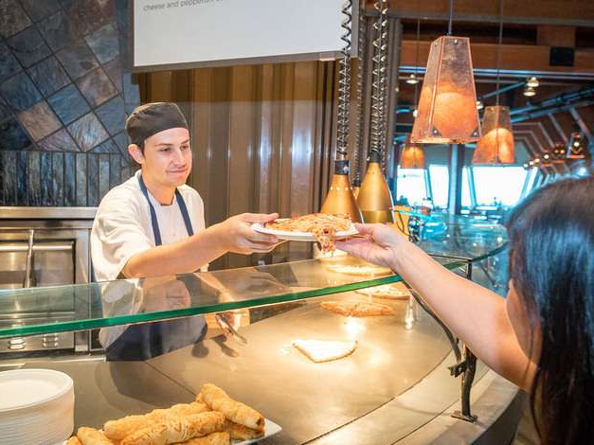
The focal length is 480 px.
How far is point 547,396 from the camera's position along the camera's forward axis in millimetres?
789

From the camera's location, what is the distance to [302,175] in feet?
12.1

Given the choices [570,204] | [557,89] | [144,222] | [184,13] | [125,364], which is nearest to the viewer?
[570,204]

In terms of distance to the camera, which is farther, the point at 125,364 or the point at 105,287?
the point at 125,364

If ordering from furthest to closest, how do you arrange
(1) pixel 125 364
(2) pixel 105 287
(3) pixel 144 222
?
1. (3) pixel 144 222
2. (1) pixel 125 364
3. (2) pixel 105 287

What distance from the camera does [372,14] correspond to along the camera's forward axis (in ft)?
13.6

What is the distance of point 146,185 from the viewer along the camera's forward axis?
226 centimetres

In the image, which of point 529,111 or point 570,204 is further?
point 529,111

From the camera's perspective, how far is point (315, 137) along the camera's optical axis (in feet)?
12.0

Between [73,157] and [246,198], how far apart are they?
5.68 ft

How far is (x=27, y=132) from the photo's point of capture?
423 cm

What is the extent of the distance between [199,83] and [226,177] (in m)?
0.74

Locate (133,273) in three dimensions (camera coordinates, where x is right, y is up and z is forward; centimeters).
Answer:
(-62, -19, 183)

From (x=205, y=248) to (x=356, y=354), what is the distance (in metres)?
0.60

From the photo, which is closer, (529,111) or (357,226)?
(357,226)

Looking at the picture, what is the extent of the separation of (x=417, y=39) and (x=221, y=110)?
276cm

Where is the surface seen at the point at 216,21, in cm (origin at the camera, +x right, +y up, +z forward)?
(-47, 118, 282)

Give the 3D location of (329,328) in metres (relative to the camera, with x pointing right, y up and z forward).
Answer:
(0.11, -0.38, 1.72)

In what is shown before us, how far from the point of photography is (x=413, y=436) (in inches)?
51.5

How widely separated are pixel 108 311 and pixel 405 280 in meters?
0.78

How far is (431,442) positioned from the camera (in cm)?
130

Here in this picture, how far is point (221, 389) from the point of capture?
3.81ft

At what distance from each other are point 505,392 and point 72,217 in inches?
125
